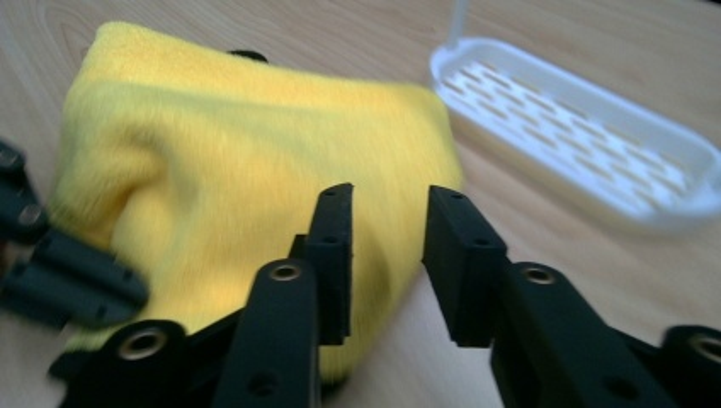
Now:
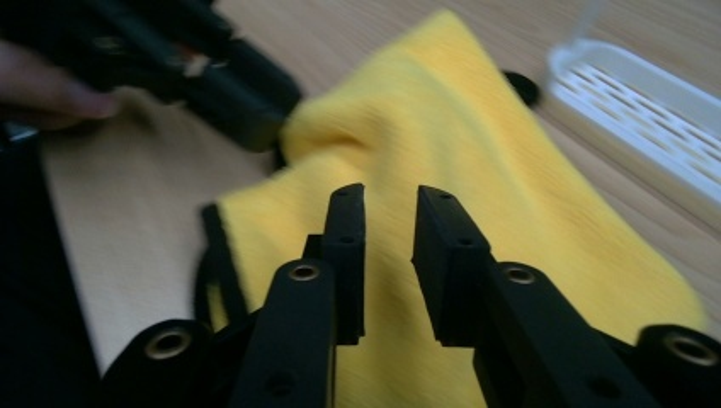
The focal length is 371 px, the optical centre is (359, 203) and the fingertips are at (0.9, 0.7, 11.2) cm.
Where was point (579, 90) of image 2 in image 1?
[464, 91]
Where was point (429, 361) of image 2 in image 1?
out of view
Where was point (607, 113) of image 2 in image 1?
[494, 112]
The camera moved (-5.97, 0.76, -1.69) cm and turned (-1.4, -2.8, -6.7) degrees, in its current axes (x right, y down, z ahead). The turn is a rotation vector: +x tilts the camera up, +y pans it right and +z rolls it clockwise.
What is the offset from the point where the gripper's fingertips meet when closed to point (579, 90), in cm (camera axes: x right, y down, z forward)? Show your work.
Match in image 1: (464, 91)
Lens distortion: small
With the camera's turn undone = (464, 91) rotated by (1.4, 2.8, 6.7) degrees = (498, 94)
Disparity in x = 498 - 579 = -81 px
Pixels from centre = 498 - 359 = 139 px
Depth = (focal length · move right - pixels from centre · move ahead) / disparity = (371 · (-5.97) - 139 · (-1.69)) / (-81) = (-2214.87 - (-234.91)) / (-81) = -1979.96 / (-81) = 24.4 cm
Right of the camera = (x - centre x) · depth / focal length = (579 - 359) · 24.4 / 371 = 14.5 cm
Down from the camera = (y - centre y) · depth / focal length = (90 - 203) · 24.4 / 371 = -7.4 cm
Offset = (right, down, depth) - fingertips = (14.5, -7.4, 24.4) - (0.9, 0.7, 11.2) = (13.6, -8.1, 13.2) cm
Between the fingers? no
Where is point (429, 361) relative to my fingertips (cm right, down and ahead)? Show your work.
Match in image 1: out of view, so can't triangulate
Depth ≈ 12.2 cm
Right of the camera = (x - centre x) · depth / focal length = (429 - 359) · 12.2 / 371 = 2.3 cm
Down from the camera = (y - centre y) · depth / focal length = (361 - 203) · 12.2 / 371 = 5.2 cm
Offset = (right, down, depth) - fingertips = (2.3, 5.2, 12.2) - (0.9, 0.7, 11.2) = (1.4, 4.5, 1.0) cm
Between the fingers? no
